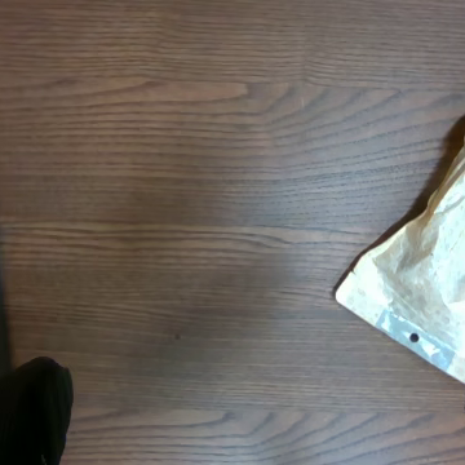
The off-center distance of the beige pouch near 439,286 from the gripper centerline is 0.139 metres to the right.
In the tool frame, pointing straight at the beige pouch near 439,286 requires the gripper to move down.
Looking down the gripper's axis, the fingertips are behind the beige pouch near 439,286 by 0.209 metres.
